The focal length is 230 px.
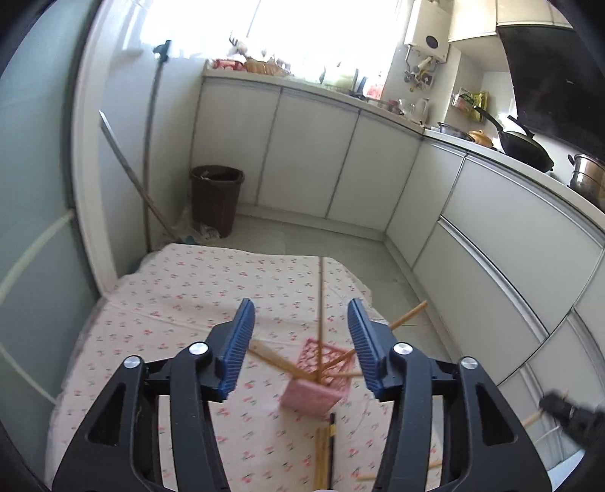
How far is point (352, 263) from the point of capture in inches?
46.90

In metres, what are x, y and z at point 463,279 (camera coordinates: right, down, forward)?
(0.631, 0.127, 0.754)

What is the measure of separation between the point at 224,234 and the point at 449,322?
3.519 ft

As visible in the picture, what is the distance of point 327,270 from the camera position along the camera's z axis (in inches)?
23.97

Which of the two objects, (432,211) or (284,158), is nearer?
(432,211)

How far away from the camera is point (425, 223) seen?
1045 mm

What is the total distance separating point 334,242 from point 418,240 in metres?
0.481

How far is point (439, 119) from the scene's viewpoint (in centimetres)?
127.2

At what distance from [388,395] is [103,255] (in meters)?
0.528

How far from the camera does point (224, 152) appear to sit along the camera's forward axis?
107.9cm

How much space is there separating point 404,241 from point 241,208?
927 mm

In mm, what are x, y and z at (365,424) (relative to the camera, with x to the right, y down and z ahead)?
(100, 283, 283)

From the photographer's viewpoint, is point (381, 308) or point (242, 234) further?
point (242, 234)

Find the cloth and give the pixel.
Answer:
(290, 457)

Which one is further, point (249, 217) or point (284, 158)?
point (249, 217)

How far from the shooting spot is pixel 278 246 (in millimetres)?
1153

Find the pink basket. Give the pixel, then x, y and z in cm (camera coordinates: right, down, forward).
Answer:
(315, 391), at (1.6, 17.1, 23.8)

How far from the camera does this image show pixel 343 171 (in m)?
1.194

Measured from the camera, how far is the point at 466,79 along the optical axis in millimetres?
1023
